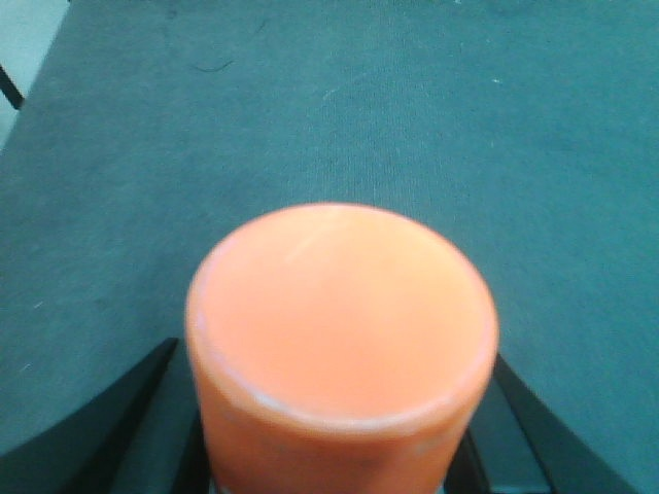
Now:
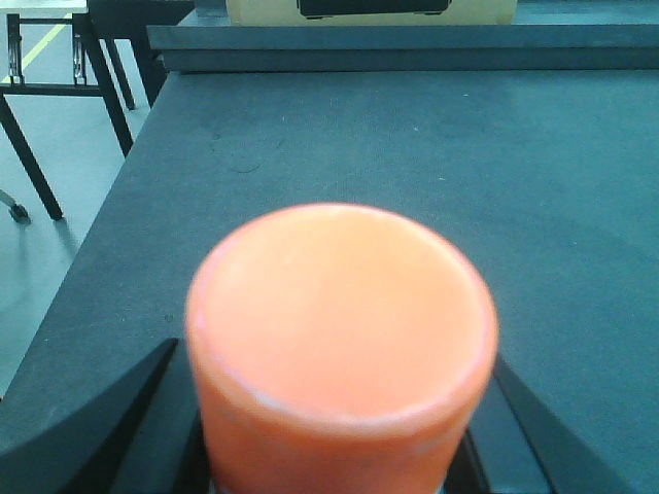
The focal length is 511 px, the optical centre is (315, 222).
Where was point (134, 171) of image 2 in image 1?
[56, 69]
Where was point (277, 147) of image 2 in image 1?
[258, 31]
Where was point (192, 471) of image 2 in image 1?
on the gripper
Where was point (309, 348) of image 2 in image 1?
moved
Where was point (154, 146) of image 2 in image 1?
[85, 30]
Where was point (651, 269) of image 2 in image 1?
out of view
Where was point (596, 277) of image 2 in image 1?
out of view
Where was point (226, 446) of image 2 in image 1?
on the gripper
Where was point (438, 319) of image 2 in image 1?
moved
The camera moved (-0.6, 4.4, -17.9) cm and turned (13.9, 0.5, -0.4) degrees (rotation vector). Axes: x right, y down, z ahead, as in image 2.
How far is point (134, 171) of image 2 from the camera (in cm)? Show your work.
Match in image 1: (56, 69)
Lens distortion: small
Without the rotation = (56, 69) rotated by (-13.9, -0.5, 0.4) degrees = (62, 195)
Shift in x = 62 − 134 = -72 px
Pixels from centre = 62 − 315 = -253 px
Depth = (focal length × move right − pixels from centre × move ahead) ÷ shift = (511 × (-0.6) − (-253) × (-17.9)) ÷ (-72) = (-306.6 − 4528.7) ÷ (-72) = -4835.3 ÷ (-72) = 67.2 cm
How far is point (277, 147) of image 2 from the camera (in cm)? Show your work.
Match in image 1: (258, 31)
Lens distortion: small
Without the rotation = (258, 31) rotated by (-13.9, -0.5, 0.4) degrees = (258, 162)
Shift in x = 258 − 277 = -19 px
Pixels from centre = 258 − 315 = -57 px
Depth = (focal length × move right − pixels from centre × move ahead) ÷ shift = (511 × (-0.6) − (-57) × (-17.9)) ÷ (-19) = (-306.6 − 1020.3) ÷ (-19) = -1326.9 ÷ (-19) = 69.8 cm
